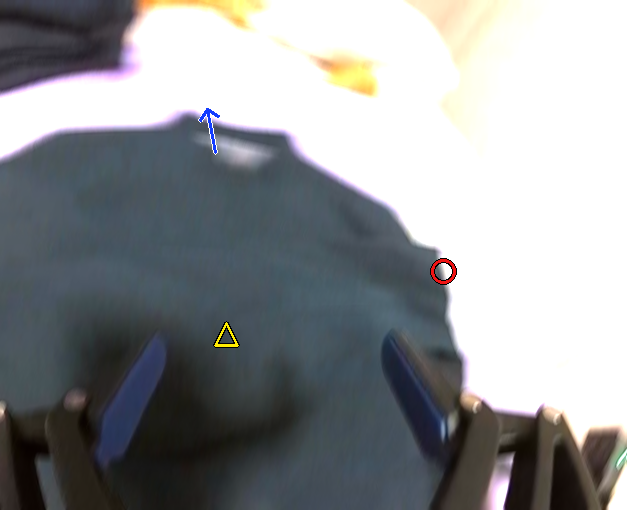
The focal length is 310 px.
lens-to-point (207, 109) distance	42 centimetres
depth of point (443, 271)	44 centimetres
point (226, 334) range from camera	23 centimetres
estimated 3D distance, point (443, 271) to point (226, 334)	34 centimetres
